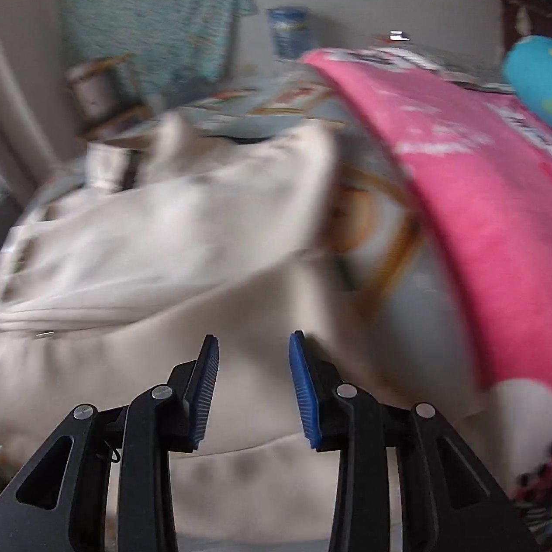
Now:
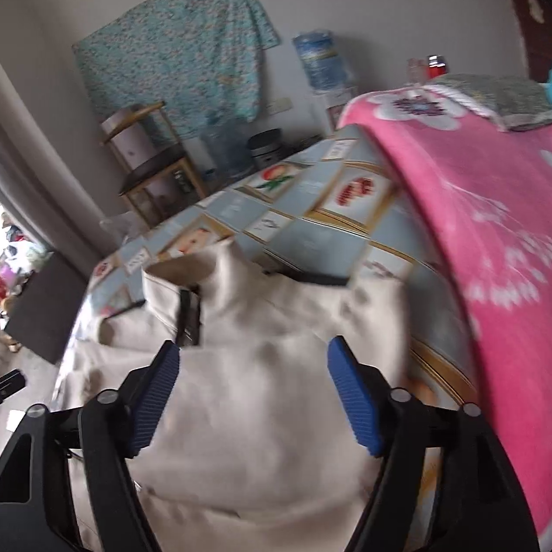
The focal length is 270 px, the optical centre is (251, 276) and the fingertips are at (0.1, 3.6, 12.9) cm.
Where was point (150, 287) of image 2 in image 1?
[93, 159]
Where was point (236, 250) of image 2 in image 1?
[185, 121]
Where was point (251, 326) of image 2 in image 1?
[188, 172]
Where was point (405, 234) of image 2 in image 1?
[337, 112]
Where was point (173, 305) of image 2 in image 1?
[114, 165]
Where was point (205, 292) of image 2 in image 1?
[147, 154]
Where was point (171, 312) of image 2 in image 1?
[111, 173]
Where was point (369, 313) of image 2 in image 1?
[300, 144]
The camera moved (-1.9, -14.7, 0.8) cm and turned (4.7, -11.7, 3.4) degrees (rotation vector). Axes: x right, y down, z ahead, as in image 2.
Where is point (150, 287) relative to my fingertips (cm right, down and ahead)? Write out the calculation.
Same point in image 1: (93, 159)
Lens distortion: too large to triangulate
Depth by eye ~ 35.7 cm
Right of the camera ~ -14.1 cm
Down from the camera ~ 1.4 cm
Offset = (right, down, depth) - fingertips = (-14.1, 1.4, 35.7) - (0.1, 3.6, 12.9) = (-14.2, -2.2, 22.8) cm
If I closed now, would that point be between the fingertips? no
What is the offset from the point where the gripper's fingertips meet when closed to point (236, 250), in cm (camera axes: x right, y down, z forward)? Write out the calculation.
Same point in image 1: (185, 121)
Lens distortion: too large to triangulate
Depth by eye ~ 31.2 cm
Right of the camera = (x - centre x) * depth / focal length = (236 - 251) * 31.2 / 270 = -1.7 cm
Down from the camera = (y - centre y) * depth / focal length = (250 - 276) * 31.2 / 270 = -3.0 cm
Offset = (right, down, depth) - fingertips = (-1.7, -3.0, 31.2) - (0.1, 3.6, 12.9) = (-1.8, -6.6, 18.3) cm
If I closed now, would that point be between the fingertips? no
